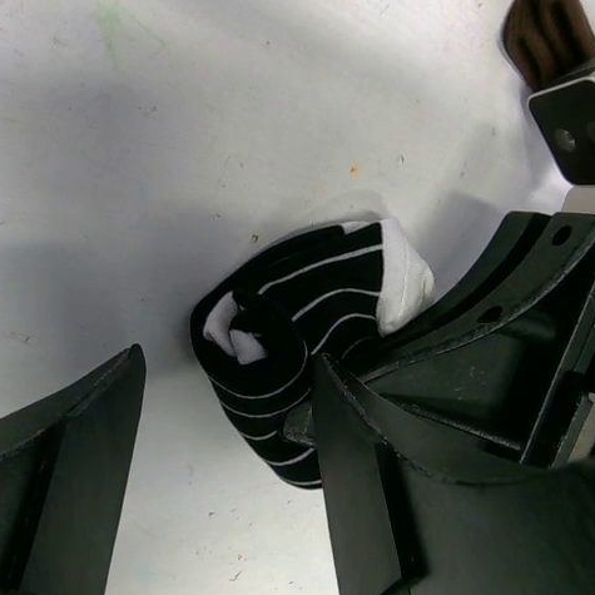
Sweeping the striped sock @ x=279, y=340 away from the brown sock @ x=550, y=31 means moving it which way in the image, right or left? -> left
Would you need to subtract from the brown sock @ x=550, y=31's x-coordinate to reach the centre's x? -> yes
